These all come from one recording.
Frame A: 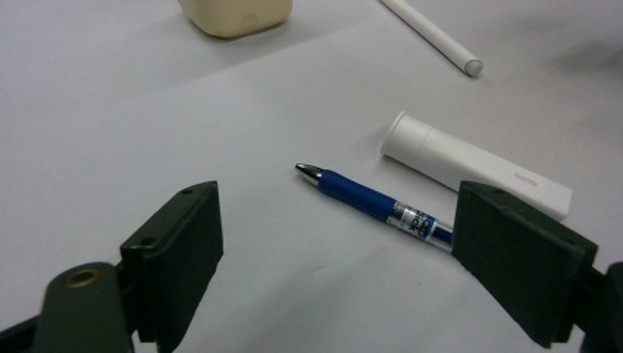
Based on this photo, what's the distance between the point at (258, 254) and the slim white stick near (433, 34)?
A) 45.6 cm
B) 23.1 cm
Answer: B)
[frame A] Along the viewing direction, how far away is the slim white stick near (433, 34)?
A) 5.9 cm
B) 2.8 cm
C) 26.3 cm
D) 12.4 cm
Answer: C)
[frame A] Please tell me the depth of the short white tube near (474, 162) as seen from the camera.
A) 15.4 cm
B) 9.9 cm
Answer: A)
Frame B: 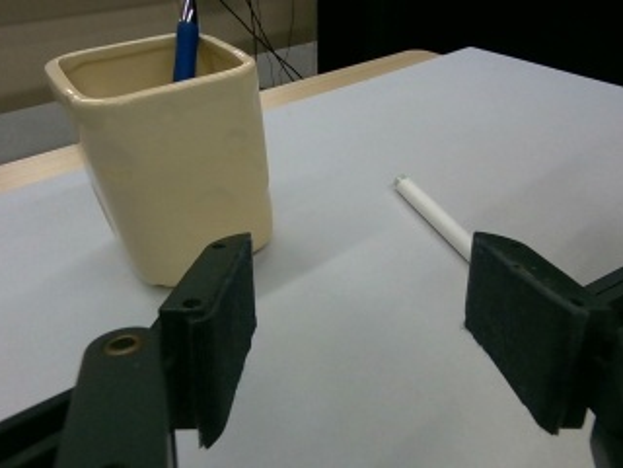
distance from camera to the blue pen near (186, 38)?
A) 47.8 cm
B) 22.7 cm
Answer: B)
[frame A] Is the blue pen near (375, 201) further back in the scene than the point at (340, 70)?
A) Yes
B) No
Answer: B)
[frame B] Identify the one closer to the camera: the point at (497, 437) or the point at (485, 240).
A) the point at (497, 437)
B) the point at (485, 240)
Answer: B)
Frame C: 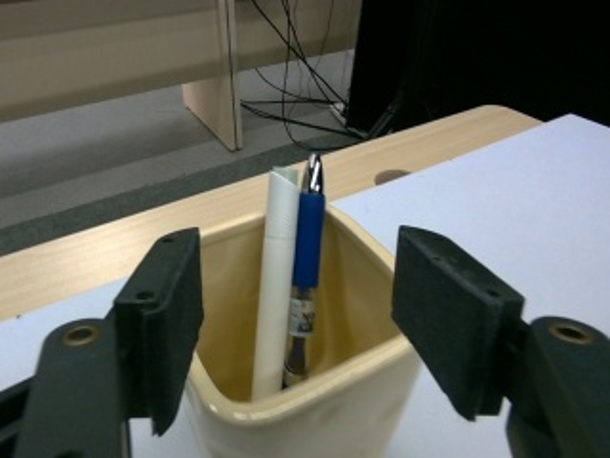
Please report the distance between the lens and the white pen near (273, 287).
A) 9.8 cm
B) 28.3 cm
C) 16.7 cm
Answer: C)
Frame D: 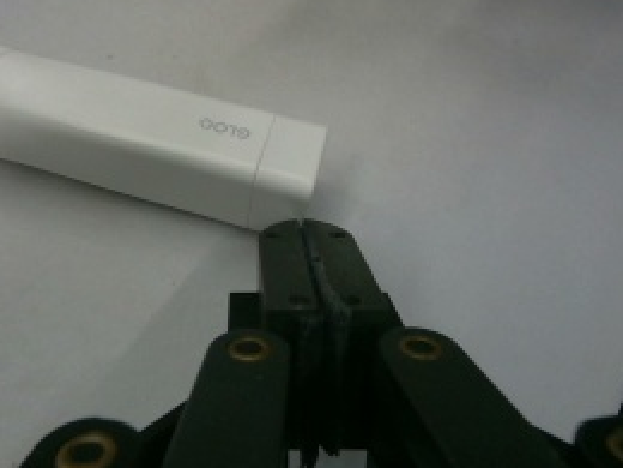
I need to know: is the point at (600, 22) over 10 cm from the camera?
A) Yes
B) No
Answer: A)
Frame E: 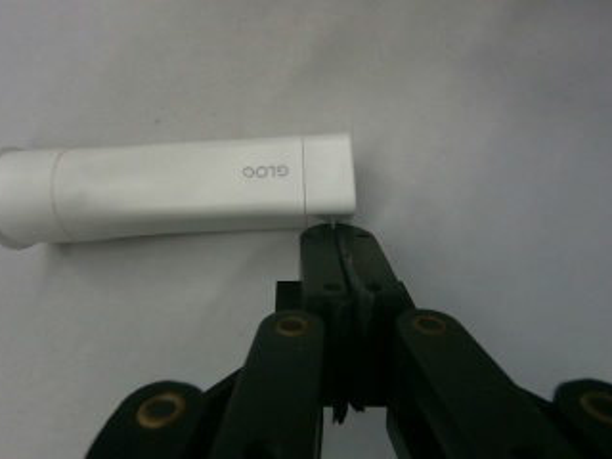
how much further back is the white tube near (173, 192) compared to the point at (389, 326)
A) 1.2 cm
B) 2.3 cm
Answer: B)
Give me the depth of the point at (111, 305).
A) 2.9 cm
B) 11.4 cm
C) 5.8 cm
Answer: B)
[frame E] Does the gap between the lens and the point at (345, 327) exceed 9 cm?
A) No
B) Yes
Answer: A)
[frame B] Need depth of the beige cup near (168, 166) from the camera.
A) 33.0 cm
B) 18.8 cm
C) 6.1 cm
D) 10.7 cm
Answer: B)
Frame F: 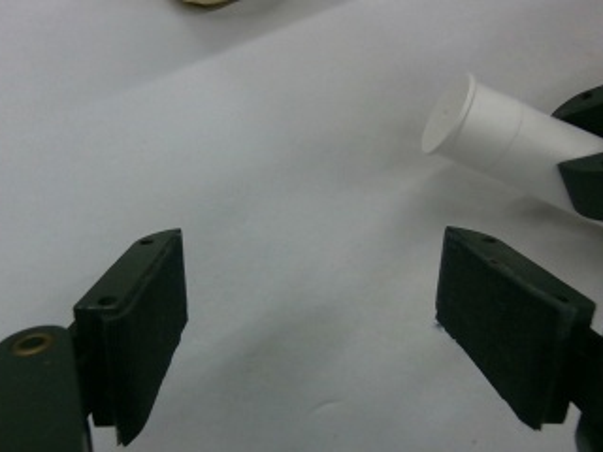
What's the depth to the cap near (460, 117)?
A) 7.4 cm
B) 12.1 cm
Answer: B)
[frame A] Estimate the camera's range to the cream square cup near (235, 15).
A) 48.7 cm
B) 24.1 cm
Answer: B)
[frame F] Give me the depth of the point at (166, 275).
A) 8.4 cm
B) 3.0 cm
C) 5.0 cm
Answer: A)
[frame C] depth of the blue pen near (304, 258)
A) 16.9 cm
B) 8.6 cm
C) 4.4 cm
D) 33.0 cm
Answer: A)
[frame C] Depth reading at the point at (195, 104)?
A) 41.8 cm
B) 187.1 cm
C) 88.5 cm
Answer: B)
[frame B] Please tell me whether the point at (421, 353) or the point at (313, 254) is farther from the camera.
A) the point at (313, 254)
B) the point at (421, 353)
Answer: A)
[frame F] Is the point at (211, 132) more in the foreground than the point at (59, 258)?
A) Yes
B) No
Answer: B)
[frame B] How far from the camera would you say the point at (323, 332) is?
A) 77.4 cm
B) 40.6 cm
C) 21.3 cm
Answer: C)
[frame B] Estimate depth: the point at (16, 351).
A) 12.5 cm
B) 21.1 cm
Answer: B)
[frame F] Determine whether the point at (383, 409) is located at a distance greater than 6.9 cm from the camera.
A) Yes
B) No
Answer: A)
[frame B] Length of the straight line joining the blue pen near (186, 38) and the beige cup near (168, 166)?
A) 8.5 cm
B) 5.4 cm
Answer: A)
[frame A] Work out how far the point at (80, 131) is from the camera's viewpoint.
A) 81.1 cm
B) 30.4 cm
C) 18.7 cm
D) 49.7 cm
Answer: C)
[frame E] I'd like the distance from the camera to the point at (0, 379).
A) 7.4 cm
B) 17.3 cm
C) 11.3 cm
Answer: C)
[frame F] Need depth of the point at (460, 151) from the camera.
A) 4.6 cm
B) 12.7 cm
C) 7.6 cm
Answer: B)
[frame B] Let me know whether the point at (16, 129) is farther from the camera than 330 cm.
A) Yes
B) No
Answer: B)
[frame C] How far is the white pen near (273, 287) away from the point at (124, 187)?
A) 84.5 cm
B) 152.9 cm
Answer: B)
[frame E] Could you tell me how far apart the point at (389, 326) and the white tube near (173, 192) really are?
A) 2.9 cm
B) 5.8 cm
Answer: B)
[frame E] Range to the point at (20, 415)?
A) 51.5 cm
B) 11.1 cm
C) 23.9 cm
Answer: B)
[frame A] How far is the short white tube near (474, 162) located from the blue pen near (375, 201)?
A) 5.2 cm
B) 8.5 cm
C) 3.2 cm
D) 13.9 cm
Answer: A)
